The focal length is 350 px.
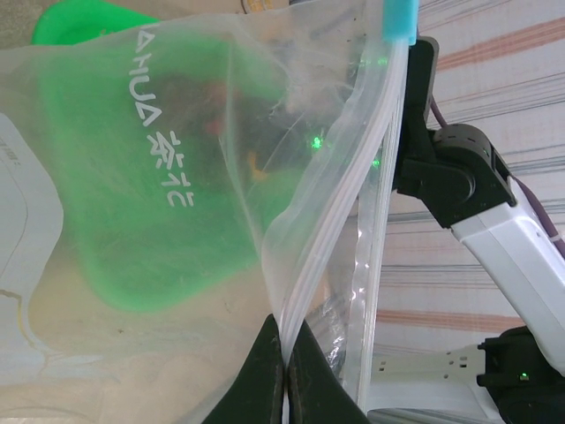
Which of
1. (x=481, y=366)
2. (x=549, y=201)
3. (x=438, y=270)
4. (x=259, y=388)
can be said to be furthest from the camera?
(x=438, y=270)

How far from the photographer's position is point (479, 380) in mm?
364

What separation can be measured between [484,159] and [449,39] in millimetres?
521

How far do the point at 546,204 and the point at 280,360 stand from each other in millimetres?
728

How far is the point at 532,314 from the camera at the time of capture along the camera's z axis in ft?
0.981

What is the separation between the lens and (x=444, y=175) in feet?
0.890

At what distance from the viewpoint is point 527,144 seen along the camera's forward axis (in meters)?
0.617

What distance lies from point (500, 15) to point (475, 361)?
0.595 m

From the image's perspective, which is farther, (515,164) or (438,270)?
(438,270)

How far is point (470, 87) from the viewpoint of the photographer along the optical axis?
65.1 centimetres

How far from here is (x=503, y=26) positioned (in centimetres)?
61.2

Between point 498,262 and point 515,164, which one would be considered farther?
point 515,164

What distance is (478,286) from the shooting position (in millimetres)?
688

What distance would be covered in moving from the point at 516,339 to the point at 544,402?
0.057 metres

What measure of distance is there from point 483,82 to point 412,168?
0.498 meters

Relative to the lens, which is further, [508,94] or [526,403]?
[508,94]

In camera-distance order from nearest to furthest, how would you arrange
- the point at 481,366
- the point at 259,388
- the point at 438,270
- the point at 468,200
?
the point at 259,388 < the point at 468,200 < the point at 481,366 < the point at 438,270

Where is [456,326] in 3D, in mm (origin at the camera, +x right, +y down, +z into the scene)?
(375, 246, 720)

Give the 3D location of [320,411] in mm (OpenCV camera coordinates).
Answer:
(7, 33, 56)

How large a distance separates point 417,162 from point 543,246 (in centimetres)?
12.4

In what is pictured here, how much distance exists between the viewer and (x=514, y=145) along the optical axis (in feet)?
2.059

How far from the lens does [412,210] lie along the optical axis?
0.736m

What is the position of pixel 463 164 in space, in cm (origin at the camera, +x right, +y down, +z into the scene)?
(14.5, -3.5, 26.9)
